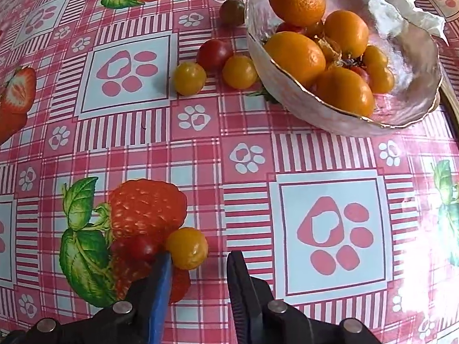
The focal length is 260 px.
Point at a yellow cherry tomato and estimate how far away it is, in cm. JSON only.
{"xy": [187, 245], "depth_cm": 12.4}
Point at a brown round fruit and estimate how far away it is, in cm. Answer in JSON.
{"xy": [230, 13], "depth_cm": 15.0}
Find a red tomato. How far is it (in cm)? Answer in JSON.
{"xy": [215, 52], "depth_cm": 14.1}
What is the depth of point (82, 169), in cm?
15.6
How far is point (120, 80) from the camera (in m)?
0.166
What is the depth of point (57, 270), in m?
0.146
